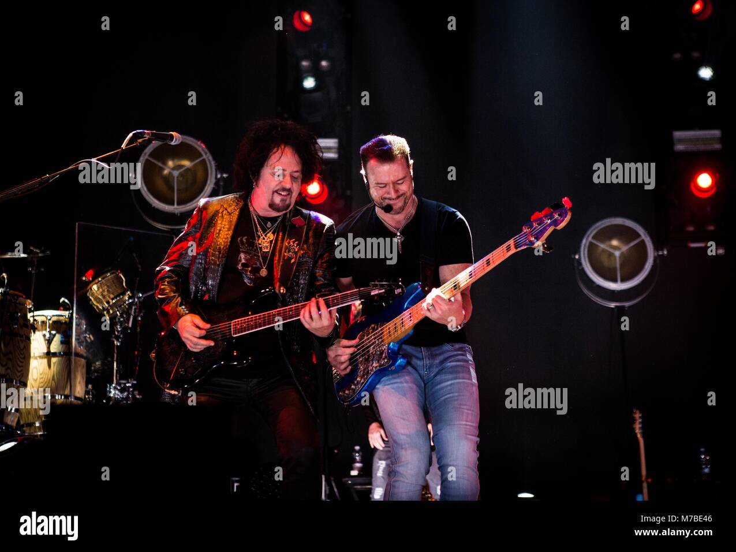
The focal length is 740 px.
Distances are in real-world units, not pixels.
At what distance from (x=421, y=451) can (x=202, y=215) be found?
1.83 metres

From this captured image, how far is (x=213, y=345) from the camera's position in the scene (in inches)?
151

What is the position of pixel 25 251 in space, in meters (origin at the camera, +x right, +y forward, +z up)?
(-2.52, 5.39, 0.18)

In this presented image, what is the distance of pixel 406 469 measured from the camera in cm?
352

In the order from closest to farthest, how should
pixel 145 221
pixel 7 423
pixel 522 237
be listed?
pixel 522 237, pixel 7 423, pixel 145 221

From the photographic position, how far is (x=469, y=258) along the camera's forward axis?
404 cm

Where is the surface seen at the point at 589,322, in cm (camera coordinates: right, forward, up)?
(186, 619, -39)

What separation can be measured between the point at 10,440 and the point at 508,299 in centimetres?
382

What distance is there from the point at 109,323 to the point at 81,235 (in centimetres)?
76

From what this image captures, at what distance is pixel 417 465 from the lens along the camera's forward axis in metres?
3.52

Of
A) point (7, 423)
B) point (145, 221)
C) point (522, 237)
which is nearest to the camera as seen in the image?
point (522, 237)

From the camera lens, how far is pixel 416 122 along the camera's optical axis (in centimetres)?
604

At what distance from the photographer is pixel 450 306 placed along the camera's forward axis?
12.0 feet

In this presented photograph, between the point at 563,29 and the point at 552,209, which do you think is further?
the point at 563,29

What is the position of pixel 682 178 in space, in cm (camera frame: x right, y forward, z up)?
(238, 557, 73)

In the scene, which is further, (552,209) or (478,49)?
(478,49)

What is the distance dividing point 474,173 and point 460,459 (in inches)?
123

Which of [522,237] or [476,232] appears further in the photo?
[476,232]

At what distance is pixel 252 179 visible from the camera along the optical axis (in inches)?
173

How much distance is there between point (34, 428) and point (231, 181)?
7.99 ft

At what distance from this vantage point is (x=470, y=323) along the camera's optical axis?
6.18 metres

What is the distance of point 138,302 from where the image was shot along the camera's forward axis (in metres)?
5.91

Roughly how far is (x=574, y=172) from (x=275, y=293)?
3127mm
